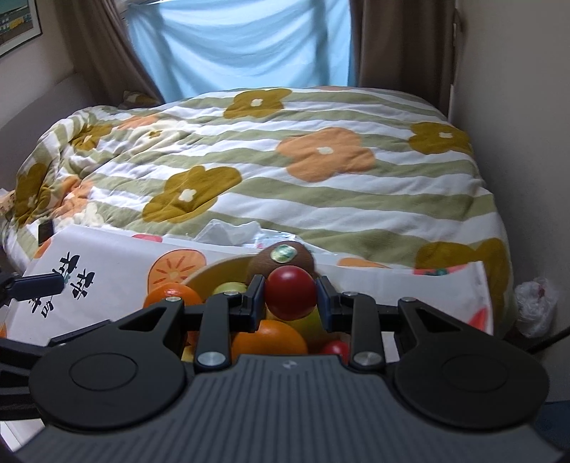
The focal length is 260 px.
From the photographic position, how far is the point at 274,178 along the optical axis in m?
0.70

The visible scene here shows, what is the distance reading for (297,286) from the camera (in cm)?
12.9

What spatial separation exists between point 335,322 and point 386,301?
0.623 feet

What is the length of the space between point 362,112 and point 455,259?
0.65m

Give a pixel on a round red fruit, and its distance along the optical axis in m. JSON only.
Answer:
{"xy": [290, 293], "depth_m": 0.128}

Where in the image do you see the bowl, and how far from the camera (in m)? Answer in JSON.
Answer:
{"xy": [214, 270], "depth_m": 0.270}

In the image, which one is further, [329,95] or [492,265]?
[329,95]

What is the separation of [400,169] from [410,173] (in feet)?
0.11

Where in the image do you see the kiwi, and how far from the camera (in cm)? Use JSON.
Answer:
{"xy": [285, 258], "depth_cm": 22.7}

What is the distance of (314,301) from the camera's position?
13.1 cm

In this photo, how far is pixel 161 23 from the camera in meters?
1.12

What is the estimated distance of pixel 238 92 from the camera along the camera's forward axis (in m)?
1.14

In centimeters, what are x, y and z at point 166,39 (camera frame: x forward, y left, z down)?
(120.6, 73.1, -107.9)

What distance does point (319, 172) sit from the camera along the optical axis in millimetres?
704

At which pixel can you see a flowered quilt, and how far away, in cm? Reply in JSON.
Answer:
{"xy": [321, 178], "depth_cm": 69.1}

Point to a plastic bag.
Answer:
[536, 305]

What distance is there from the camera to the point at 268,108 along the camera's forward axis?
39.36 inches

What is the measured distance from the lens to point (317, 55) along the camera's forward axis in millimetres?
1245

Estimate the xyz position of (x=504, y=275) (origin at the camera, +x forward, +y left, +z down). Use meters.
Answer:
(0.411, -0.454, 0.119)

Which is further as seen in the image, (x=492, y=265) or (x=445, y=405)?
(x=492, y=265)

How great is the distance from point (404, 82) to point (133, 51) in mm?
1582

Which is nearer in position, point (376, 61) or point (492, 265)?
point (492, 265)
